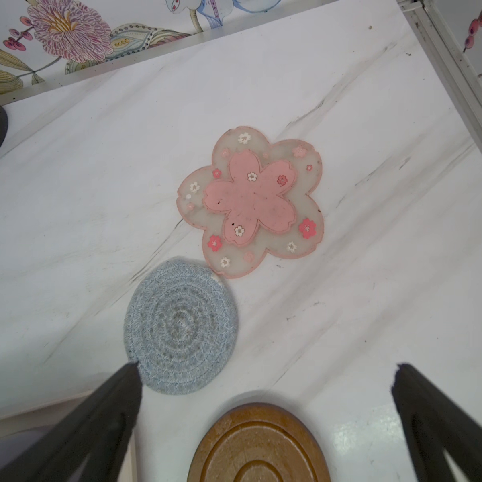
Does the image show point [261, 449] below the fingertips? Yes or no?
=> Yes.
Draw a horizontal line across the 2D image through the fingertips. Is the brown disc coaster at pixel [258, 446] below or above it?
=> In the 2D image, the brown disc coaster at pixel [258, 446] is below the fingertips.
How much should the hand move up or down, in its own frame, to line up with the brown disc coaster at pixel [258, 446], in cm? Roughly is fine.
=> Move the gripper 14 centimetres down.
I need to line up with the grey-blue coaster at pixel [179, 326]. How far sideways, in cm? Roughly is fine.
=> Close to 8 centimetres to the left.
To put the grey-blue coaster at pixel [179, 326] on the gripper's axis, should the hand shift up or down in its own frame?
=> Shift down.
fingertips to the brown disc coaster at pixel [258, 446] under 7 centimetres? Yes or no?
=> No.
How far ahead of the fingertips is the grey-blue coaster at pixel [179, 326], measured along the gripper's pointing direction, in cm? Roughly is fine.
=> I'd say 12 centimetres.
